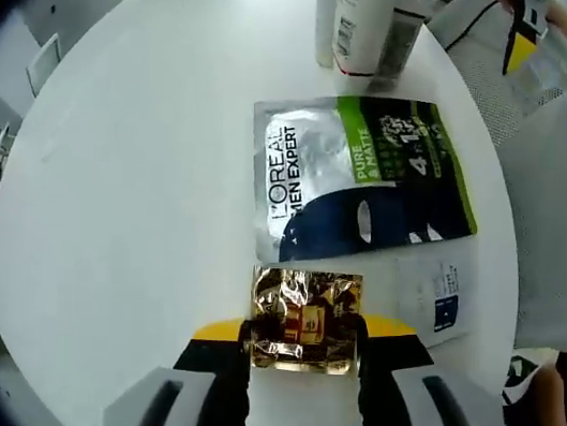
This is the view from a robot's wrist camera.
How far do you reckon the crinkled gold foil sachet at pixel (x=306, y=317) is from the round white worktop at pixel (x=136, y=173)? 0.168 m
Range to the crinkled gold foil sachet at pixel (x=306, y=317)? 0.112 m
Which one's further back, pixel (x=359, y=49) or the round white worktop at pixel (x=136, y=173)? the round white worktop at pixel (x=136, y=173)
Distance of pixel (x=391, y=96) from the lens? 0.160 m
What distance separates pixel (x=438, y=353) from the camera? 0.103 m
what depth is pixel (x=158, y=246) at 0.140 m
